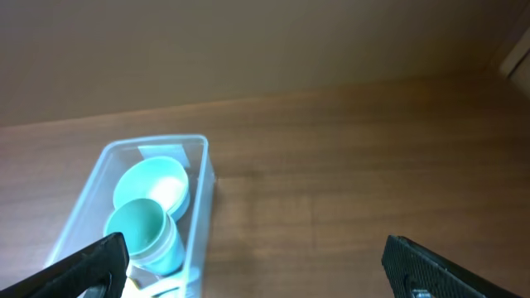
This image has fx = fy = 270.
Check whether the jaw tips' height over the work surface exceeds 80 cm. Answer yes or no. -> No
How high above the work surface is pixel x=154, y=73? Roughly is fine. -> 9 cm
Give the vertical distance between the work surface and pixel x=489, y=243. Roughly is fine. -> 0 cm
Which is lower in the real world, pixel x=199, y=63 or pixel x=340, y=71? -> Pixel x=340, y=71
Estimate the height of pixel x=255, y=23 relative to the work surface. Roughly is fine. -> 18 cm
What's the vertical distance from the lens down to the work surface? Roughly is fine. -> 42 cm
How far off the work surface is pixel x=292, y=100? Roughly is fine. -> 0 cm
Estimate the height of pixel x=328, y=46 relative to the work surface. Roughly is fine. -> 11 cm
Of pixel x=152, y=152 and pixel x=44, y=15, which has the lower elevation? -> Pixel x=152, y=152
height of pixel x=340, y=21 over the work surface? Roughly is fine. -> 16 cm
